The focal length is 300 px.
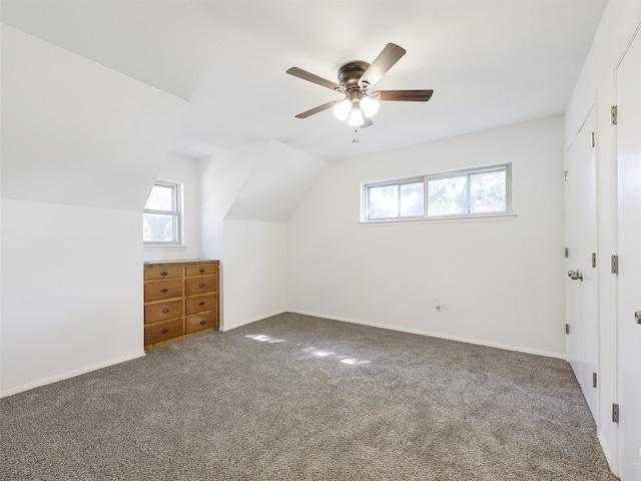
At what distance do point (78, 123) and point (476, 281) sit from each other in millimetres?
3984

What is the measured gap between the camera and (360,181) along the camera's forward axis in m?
4.27

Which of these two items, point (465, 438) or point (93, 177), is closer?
point (465, 438)

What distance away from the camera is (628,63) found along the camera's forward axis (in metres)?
1.30

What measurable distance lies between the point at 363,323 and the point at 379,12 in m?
3.56

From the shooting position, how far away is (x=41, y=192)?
8.11 feet

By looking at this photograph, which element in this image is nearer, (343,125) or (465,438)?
(465,438)

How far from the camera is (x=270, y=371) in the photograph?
2.71 m

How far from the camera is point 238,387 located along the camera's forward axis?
2.41m

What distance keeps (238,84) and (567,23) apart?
2.14m

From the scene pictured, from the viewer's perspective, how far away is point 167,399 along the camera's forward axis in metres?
2.23

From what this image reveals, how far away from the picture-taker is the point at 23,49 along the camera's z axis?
178cm

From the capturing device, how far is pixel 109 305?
2936 mm

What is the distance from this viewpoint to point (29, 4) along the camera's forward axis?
60.5 inches

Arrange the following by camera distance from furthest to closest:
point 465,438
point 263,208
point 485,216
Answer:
point 263,208 → point 485,216 → point 465,438

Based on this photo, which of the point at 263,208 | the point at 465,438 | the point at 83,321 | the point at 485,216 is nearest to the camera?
the point at 465,438

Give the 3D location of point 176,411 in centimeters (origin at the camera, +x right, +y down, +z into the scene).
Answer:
(-99, 118, 207)

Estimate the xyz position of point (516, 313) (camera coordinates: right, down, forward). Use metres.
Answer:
(2.06, 0.76, 3.15)

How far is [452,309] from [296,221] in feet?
8.70

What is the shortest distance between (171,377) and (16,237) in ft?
5.46

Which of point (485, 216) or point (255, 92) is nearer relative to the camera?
point (255, 92)

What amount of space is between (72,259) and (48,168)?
2.64ft

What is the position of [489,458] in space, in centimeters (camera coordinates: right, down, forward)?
(90, 116, 160)
